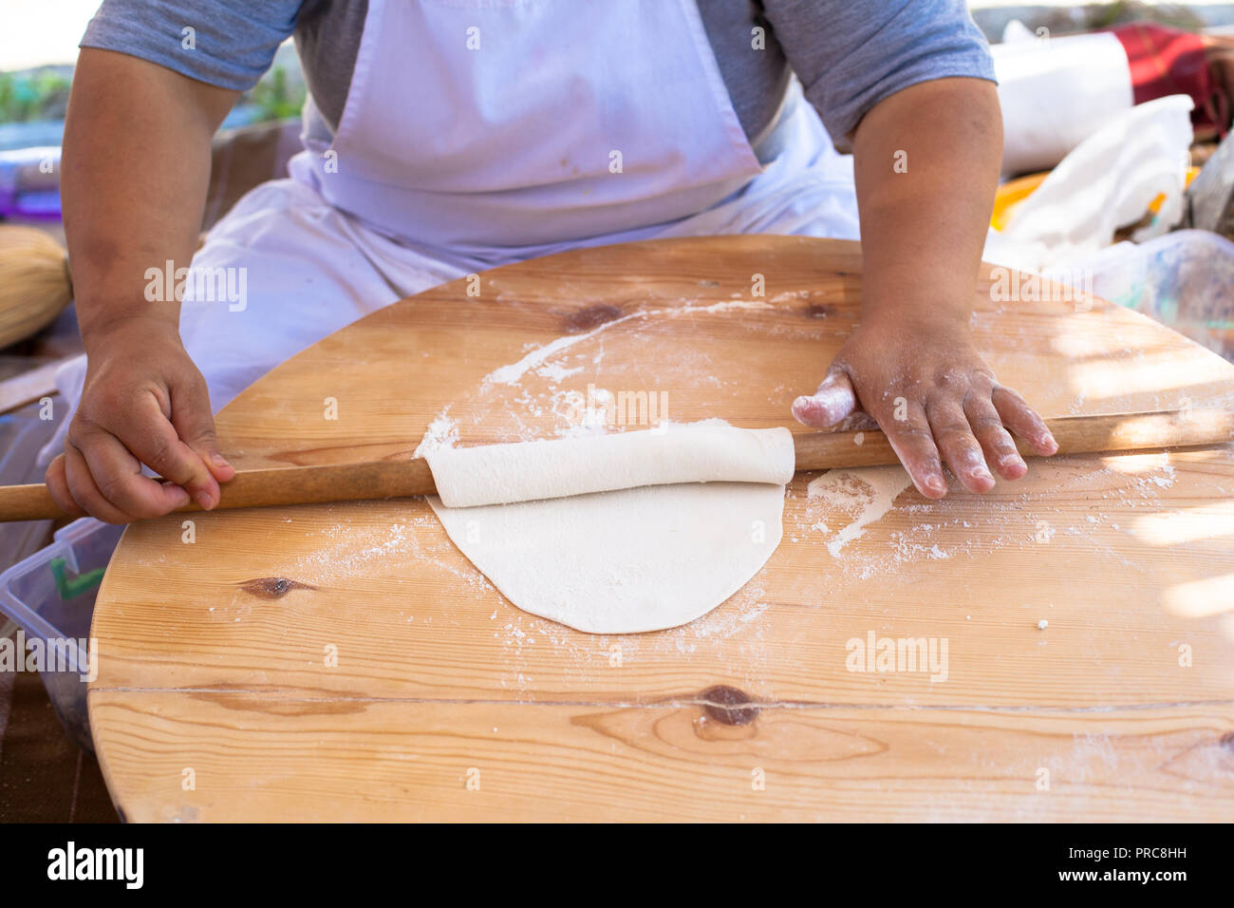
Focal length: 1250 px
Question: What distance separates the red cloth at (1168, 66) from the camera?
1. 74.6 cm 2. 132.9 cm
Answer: 2

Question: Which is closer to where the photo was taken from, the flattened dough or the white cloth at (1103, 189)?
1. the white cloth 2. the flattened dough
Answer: 2

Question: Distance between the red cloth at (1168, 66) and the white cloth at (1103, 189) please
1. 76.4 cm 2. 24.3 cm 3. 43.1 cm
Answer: 2

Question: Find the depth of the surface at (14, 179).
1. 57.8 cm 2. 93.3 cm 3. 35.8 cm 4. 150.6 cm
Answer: 4

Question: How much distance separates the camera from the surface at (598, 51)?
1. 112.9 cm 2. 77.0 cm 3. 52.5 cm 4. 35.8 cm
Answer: 2

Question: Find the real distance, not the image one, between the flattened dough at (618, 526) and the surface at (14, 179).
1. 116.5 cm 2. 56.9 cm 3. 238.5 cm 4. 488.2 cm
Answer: 1

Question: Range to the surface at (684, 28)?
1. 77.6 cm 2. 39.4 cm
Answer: 1

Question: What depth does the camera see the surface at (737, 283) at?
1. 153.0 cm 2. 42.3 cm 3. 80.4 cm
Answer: 3

